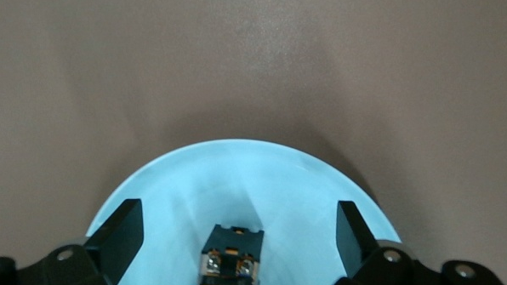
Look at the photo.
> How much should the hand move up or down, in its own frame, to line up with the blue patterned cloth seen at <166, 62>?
This photo doesn't show any blue patterned cloth.
> Should the gripper go up or down in the onboard camera view so it's aimed squarely at the blue plate seen at <241, 175>?
That's a move up.
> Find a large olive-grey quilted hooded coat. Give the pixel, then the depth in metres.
I'd need a view that shows the large olive-grey quilted hooded coat, and this one doesn't.
